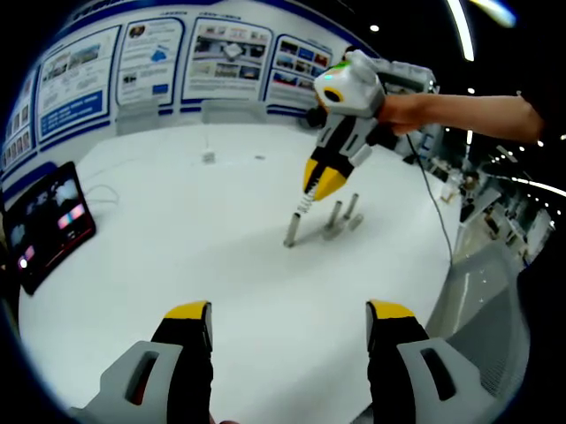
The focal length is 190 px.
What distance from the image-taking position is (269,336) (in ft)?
0.555

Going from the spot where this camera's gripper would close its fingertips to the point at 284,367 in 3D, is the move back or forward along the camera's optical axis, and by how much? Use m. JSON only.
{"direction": "forward", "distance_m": 0.027}

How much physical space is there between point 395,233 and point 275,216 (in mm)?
277

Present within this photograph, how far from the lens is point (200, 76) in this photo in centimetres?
142.5

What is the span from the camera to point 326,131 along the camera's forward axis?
243 mm

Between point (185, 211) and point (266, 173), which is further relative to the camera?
point (266, 173)

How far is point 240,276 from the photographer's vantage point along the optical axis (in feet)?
0.743

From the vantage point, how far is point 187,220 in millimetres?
284

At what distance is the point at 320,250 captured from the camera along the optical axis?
293 mm

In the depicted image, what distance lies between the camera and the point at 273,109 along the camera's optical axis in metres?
2.190

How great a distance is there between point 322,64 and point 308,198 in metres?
2.863

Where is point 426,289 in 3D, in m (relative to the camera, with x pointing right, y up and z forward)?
(0.258, -0.134, 0.253)

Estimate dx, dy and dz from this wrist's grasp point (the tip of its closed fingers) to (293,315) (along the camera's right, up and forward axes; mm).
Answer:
(5, -56, 80)

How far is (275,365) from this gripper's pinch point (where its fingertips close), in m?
0.095

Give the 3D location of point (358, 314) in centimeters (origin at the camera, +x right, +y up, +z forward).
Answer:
(9.4, -12.8, 20.7)

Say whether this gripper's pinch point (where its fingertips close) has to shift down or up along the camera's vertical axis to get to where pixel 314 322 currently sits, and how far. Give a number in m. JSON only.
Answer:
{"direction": "down", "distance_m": 0.065}

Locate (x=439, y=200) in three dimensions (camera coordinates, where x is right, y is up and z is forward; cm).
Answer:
(80.2, 8.5, 73.4)

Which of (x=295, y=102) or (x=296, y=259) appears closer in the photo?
(x=296, y=259)

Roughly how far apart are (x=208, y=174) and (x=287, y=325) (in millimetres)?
377

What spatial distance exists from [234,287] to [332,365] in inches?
5.75

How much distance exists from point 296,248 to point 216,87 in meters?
2.135

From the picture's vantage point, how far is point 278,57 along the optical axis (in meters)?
1.702

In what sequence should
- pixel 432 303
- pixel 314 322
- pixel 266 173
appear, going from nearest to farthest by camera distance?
pixel 314 322
pixel 432 303
pixel 266 173

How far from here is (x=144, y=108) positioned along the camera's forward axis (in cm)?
117.0

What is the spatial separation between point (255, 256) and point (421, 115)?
32.1 centimetres

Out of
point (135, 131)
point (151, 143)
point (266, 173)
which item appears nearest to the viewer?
point (266, 173)
